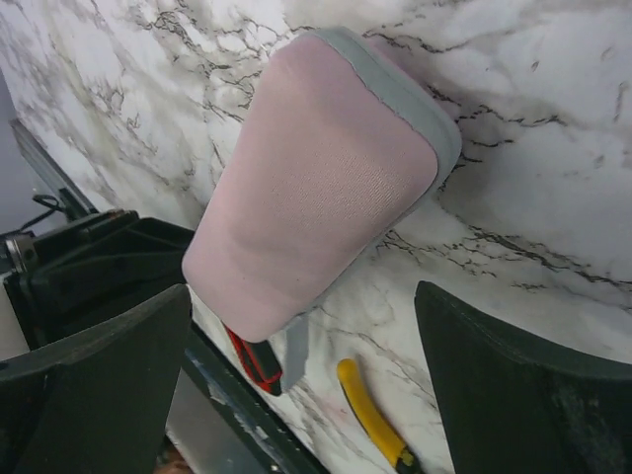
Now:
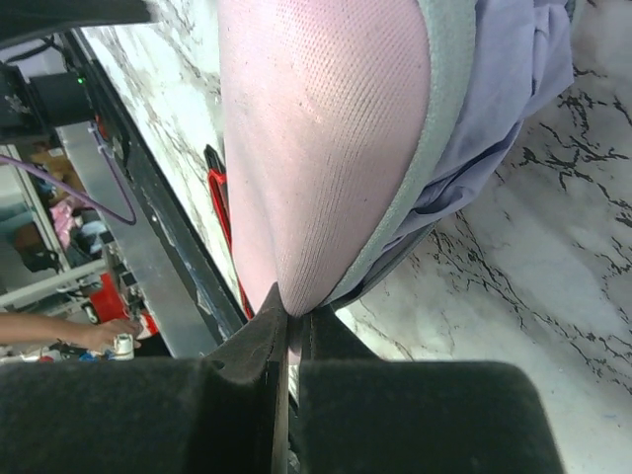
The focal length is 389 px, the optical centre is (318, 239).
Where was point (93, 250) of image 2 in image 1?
hidden
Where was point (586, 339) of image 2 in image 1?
[454, 250]
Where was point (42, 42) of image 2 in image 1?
[48, 207]
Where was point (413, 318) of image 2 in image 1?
[360, 303]
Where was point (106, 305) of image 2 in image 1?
hidden
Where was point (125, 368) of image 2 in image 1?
on the gripper
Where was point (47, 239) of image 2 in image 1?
hidden
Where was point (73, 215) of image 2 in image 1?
hidden
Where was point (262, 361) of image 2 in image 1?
on the gripper
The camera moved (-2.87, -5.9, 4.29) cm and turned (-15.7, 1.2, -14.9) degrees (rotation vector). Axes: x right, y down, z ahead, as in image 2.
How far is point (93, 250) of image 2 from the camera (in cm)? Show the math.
In image 1: hidden, so can't triangulate
Depth by eye ≈ 197.1 cm
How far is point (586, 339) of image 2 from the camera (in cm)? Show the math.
In image 1: (454, 250)
Lens distortion: small
Corrected for the turn = (454, 250) rotated by (15.7, -1.2, 14.9) degrees = (454, 178)
Parallax in y = 178 − 339 = -161 px
Pixels from centre = 178 − 239 = -61 px
Depth = (focal length × move down − pixels from centre × move ahead) / parallax = (389 × (-5.9) − (-61) × 4.29) / (-161) = (-2295.1 − (-261.69)) / (-161) = -2033.41 / (-161) = 12.6 cm
